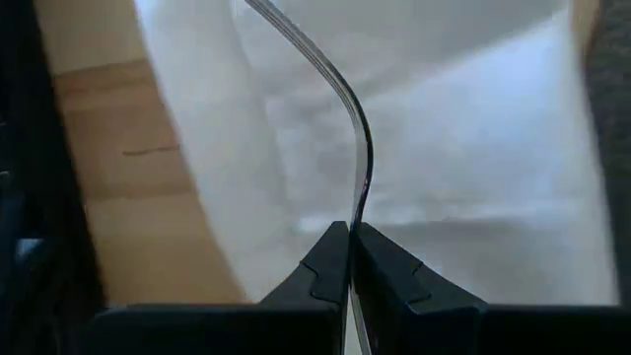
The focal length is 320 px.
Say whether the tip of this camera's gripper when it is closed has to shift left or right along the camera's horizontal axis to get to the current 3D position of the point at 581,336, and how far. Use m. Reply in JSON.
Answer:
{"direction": "right", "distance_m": 0.019}

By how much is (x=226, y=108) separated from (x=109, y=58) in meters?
0.073

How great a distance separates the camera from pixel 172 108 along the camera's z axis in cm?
15.1

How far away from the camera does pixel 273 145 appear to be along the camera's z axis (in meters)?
0.145

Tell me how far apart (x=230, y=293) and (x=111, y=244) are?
8.5cm

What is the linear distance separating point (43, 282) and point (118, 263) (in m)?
0.037

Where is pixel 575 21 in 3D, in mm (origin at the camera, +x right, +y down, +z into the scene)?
(83, -51, 102)

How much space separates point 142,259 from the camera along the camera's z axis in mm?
187

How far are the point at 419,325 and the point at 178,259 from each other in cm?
15.8

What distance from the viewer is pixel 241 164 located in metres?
0.148

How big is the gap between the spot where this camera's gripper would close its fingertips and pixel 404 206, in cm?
3.8

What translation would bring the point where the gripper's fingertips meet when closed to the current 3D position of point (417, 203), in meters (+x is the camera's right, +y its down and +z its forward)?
(0.032, -0.009, 0.024)

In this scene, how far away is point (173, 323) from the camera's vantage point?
0.035 metres

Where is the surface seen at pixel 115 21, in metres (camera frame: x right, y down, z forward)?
(-0.099, -0.078, 0.154)

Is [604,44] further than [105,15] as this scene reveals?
No

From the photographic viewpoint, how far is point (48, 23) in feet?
0.545

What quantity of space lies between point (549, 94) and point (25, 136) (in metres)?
0.243

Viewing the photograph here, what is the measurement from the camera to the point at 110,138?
17.3cm

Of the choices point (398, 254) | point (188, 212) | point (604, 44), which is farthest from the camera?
point (188, 212)

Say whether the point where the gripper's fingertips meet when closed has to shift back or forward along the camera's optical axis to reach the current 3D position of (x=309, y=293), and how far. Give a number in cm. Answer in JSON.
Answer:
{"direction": "back", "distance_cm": 5.0}

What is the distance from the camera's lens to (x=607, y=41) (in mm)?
101

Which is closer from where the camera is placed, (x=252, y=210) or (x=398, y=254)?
(x=398, y=254)

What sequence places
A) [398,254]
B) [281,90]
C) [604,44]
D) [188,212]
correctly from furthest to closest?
[188,212] → [281,90] → [604,44] → [398,254]

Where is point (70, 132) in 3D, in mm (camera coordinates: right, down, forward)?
(-140, -27, 179)

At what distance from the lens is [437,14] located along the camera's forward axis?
0.113 metres

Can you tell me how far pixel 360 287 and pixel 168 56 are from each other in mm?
130
